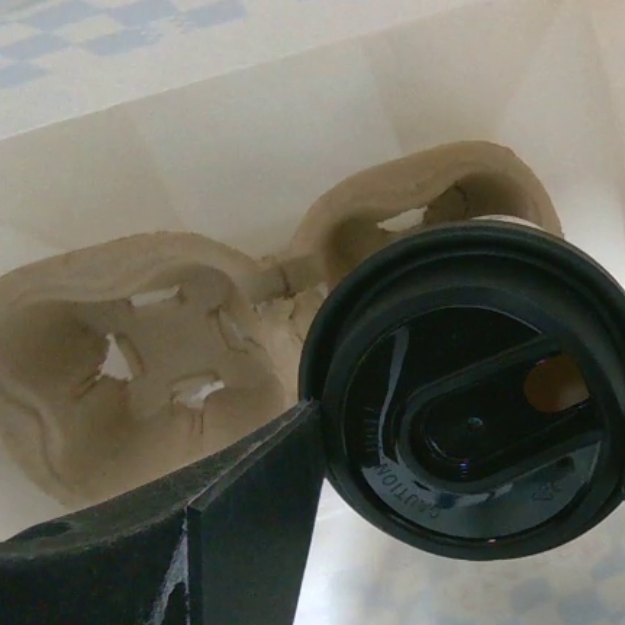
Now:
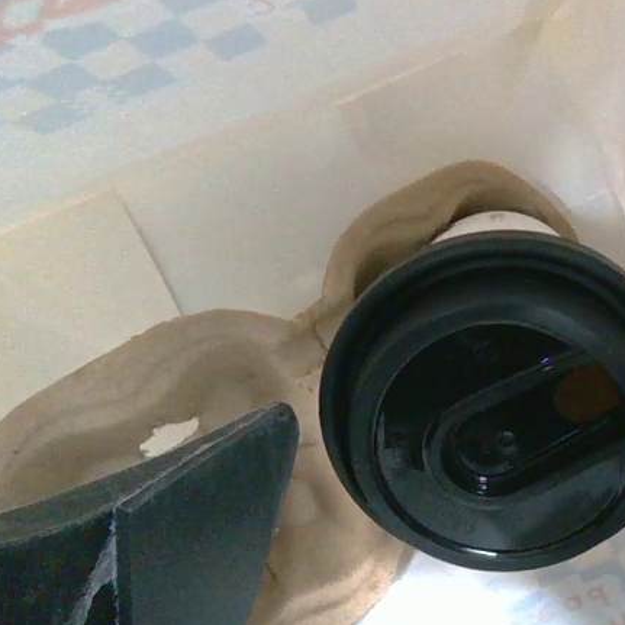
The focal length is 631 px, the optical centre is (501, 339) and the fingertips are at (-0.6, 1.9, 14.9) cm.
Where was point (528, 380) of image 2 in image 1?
[498, 366]
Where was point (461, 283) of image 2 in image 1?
[446, 266]
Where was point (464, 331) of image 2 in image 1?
[441, 311]
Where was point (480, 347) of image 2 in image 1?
[454, 328]
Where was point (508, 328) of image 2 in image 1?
[485, 313]
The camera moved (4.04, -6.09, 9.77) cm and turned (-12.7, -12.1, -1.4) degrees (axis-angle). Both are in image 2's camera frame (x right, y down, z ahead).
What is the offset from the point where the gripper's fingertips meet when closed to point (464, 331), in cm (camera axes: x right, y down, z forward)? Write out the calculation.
Same point in image 1: (441, 311)
Lens distortion: small
Corrected for the turn = (441, 311) rotated by (12.7, 12.1, 1.4) degrees = (578, 166)
Parallax in y = 166 - 331 = -165 px
Pixels from centre = 166 - 339 = -173 px
Depth = (focal length * move down - pixels from centre * move ahead) / parallax = (631 * (-6.09) - (-173) * 9.77) / (-165) = (-3842.79 - (-1690.21)) / (-165) = -2152.58 / (-165) = 13.0 cm
Right of the camera = (x - centre x) * depth / focal length = (464 - 501) * 13.0 / 631 = -0.8 cm
Down from the camera = (y - centre y) * depth / focal length = (331 - 339) * 13.0 / 631 = -0.2 cm
Offset = (right, down, depth) - fingertips = (-0.8, -0.2, 13.0) - (-0.6, 1.9, 14.9) = (-0.2, -2.1, -1.9) cm
Between the fingers? no
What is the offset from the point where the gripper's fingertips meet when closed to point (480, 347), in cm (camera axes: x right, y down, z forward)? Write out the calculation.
Same point in image 1: (454, 328)
Lens distortion: small
Corrected for the turn = (454, 328) rotated by (12.7, 12.1, 1.4) degrees = (591, 185)
Parallax in y = 185 - 347 = -162 px
Pixels from centre = 185 - 339 = -154 px
Depth = (focal length * move down - pixels from centre * move ahead) / parallax = (631 * (-6.09) - (-154) * 9.77) / (-162) = (-3842.79 - (-1504.58)) / (-162) = -2338.21 / (-162) = 14.4 cm
Right of the camera = (x - centre x) * depth / focal length = (480 - 501) * 14.4 / 631 = -0.5 cm
Down from the camera = (y - centre y) * depth / focal length = (347 - 339) * 14.4 / 631 = 0.2 cm
Offset = (right, down, depth) - fingertips = (-0.5, 0.2, 14.4) - (-0.6, 1.9, 14.9) = (0.1, -1.7, -0.5) cm
Between the fingers? maybe
